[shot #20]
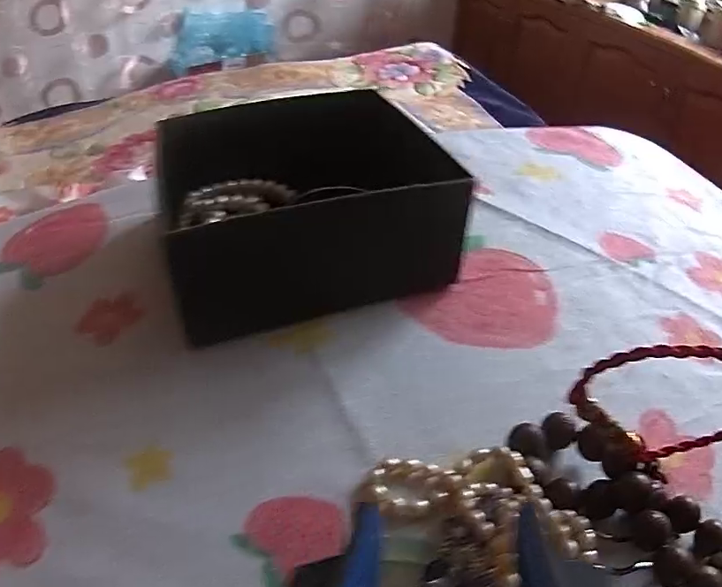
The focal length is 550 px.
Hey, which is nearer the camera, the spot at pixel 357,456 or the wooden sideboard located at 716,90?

the spot at pixel 357,456

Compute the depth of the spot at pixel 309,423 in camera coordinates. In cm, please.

about 19.3 centimetres

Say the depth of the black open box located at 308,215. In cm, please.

about 20.1 centimetres

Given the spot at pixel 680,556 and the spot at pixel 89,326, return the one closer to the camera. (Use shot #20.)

the spot at pixel 680,556

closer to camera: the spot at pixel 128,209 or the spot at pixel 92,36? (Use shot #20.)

the spot at pixel 128,209

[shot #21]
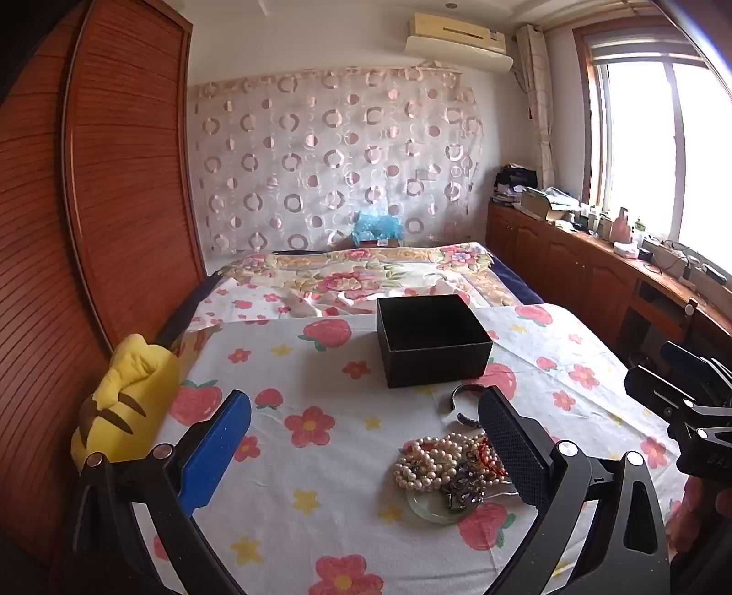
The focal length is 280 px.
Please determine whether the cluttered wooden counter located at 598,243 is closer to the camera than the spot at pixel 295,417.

no

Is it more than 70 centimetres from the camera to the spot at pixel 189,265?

yes

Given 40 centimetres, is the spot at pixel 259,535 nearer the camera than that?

yes

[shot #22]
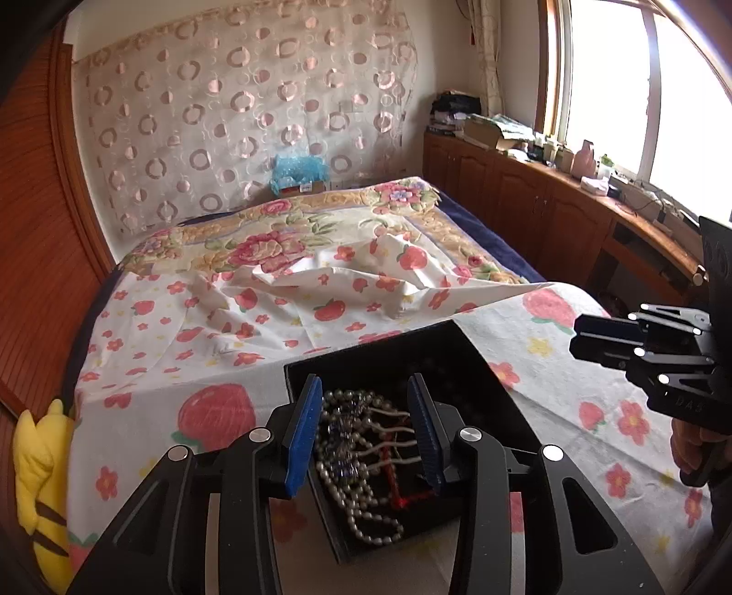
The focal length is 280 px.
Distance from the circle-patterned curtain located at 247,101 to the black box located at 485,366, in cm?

about 190.0 centimetres

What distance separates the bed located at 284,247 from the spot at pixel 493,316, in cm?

about 79.6 centimetres

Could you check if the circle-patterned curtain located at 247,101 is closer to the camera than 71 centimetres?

no

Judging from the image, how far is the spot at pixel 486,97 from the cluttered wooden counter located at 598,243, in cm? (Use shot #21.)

about 150.6 centimetres

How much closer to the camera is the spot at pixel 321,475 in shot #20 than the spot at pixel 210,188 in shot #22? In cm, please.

135.4 centimetres

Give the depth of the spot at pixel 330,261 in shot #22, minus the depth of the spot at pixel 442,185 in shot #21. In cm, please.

-118.4 centimetres

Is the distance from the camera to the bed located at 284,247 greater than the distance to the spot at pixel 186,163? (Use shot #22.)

no

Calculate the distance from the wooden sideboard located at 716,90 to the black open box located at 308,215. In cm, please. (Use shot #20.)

about 140.0 centimetres

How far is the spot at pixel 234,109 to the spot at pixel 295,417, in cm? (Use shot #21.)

about 223.4 centimetres

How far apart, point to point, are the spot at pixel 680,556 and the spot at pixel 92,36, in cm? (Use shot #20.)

about 213.9 centimetres

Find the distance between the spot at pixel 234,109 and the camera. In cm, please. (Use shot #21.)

about 152.9 centimetres

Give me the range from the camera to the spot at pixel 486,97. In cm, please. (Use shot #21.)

about 166.0 centimetres

